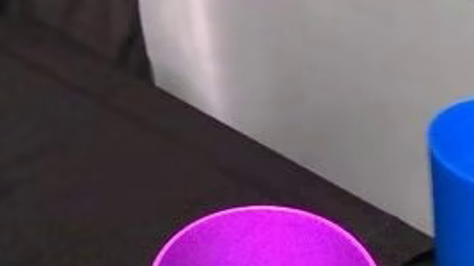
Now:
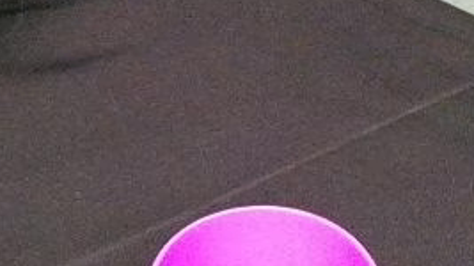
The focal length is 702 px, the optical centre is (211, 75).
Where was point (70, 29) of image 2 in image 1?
out of view
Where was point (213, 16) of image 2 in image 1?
[90, 215]
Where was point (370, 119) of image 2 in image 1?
out of view
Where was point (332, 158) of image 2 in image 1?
out of view
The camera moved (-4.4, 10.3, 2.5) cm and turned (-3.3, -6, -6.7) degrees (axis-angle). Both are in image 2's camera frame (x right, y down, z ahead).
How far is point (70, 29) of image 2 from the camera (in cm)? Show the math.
Same point in image 1: out of view, so can't triangulate
Depth ≈ 46.8 cm
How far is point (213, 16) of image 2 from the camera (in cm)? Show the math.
Same point in image 1: (90, 215)
Lens distortion: small
Corrected for the turn = (90, 215) rotated by (3.3, 6, 6.7) degrees = (152, 161)
Disparity in y = 161 - 16 = 145 px
Pixels from centre = 161 - 75 = 86 px
Depth = (focal length × move down - pixels from centre × move ahead) / disparity = (702 × 10.3 - 86 × 2.5) / 145 = (7230.6 - 215) / 145 = 7015.6 / 145 = 48.4 cm
